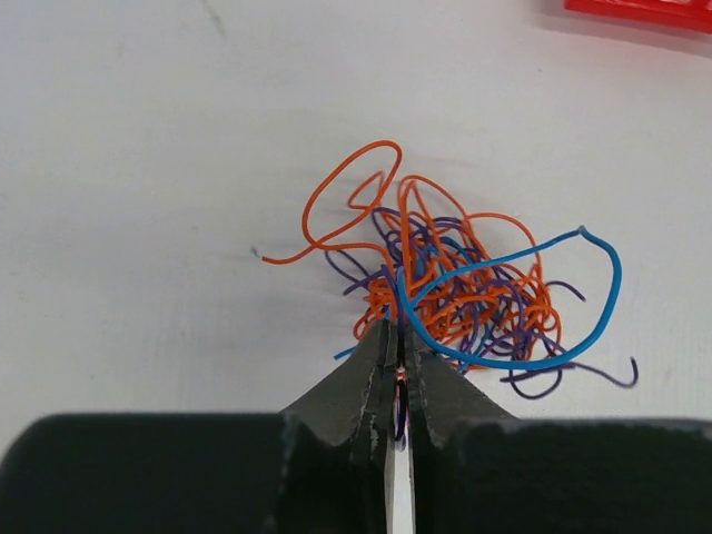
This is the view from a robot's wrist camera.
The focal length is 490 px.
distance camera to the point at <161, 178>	23.9 cm
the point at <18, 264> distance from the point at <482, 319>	21.0 cm
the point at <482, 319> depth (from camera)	21.1 cm
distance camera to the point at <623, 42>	26.0 cm
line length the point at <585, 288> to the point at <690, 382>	7.8 cm
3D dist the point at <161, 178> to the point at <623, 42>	25.9 cm
